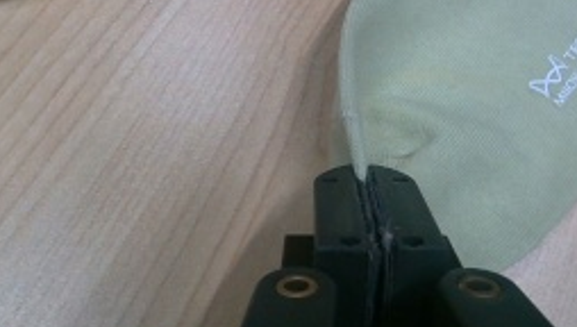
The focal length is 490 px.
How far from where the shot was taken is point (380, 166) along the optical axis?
0.101 m

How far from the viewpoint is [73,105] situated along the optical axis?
0.401ft

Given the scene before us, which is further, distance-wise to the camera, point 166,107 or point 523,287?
point 166,107

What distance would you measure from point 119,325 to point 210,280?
0.068ft

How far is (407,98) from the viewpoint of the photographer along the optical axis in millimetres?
109

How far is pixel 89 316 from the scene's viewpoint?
0.104m

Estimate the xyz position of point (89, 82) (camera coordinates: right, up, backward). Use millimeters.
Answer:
(-49, 20, -125)

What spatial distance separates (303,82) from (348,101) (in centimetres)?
3.0

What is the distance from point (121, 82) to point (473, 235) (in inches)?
3.54

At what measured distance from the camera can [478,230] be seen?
3.75 inches

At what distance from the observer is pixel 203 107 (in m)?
0.124

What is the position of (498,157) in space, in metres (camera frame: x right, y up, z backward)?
(0.044, 0.001, -0.102)

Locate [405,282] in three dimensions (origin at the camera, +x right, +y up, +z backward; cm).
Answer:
(1.9, -1.9, -7.7)

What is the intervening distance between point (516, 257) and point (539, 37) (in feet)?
0.192

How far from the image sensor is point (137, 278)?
0.352 feet

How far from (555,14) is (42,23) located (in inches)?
5.16

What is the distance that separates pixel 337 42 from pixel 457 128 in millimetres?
39

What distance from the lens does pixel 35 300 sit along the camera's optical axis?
4.12 inches

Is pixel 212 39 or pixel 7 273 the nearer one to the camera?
pixel 7 273

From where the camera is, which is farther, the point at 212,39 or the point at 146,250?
the point at 212,39

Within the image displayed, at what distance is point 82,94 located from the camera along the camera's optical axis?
124mm
